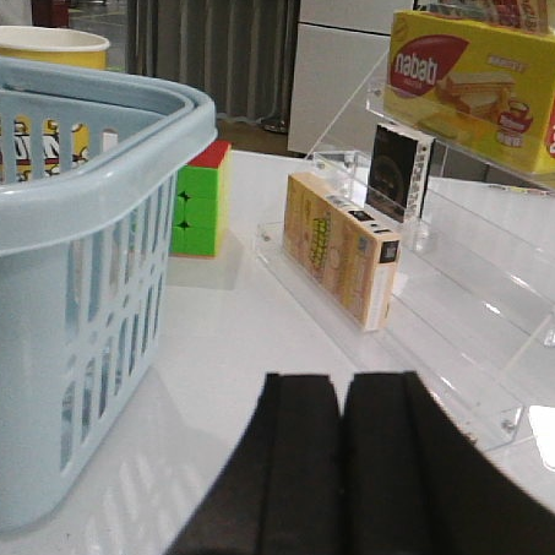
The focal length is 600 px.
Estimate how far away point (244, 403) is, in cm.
39.8
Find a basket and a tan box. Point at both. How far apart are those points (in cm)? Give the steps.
Basket: at (55, 260), depth ≈ 22.0 cm
Tan box: at (343, 248), depth ≈ 48.7 cm
Gap in the image plane ≈ 11.1 cm
Depth gap = 48.7 - 22.0 = 26.7 cm
Straight-line distance = sqrt(gap in the image plane^2 + depth gap^2) = sqrt(11.1^2 + 26.7^2) = 28.9 cm
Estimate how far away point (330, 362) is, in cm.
44.9
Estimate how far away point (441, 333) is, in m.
0.501
